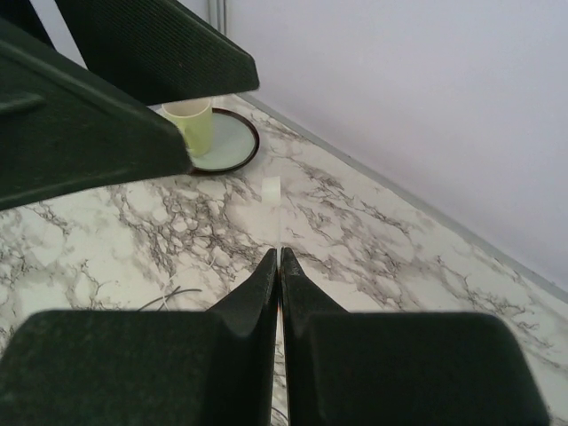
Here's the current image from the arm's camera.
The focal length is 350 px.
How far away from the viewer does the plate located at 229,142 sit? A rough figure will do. 69 centimeters
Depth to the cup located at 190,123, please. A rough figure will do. 57 centimeters
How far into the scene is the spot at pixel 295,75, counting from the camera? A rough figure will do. 75 centimeters
